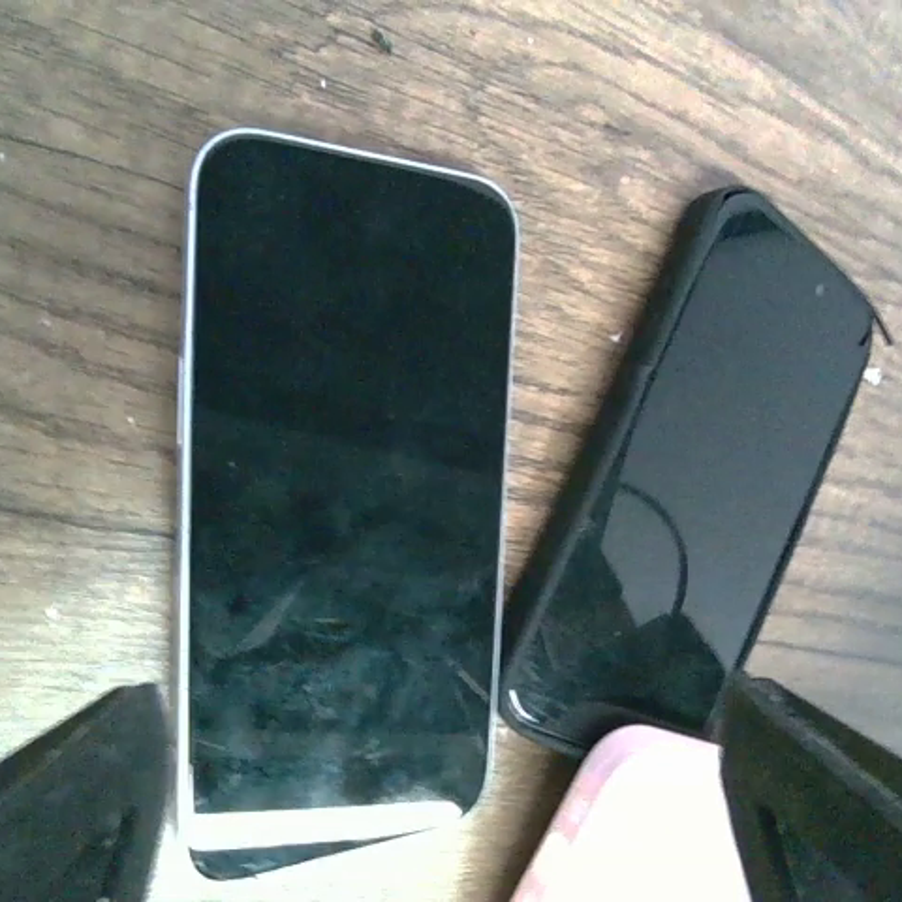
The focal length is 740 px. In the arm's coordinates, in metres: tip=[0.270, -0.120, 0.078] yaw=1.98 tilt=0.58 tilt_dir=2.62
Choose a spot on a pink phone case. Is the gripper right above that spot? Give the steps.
Pink phone case: at (639, 831)
Where the gripper would land: (303, 603)
Gap right in the image: about 0.096 m
Gap up in the image: about -0.081 m
Image right, in the arm's axes = (cos(yaw), sin(yaw)) = (cos(1.98), sin(1.98)) = (-0.398, 0.917)
Image up, in the arm's axes = (-sin(yaw), cos(yaw)) = (-0.917, -0.398)
Move = gap right * image right + gap up * image up = 0.096 * (-0.398, 0.917) + (-0.081) * (-0.917, -0.398) = (0.036, 0.120) m
New position = tip + move = (0.270, -0.120) + (0.036, 0.120) = (0.306, 0.000) m
Length of the move = sqrt(0.036^2 + 0.120^2) = 0.125 m
Lined up (within 0.02 m)? 0.125 >= 0.02, so no
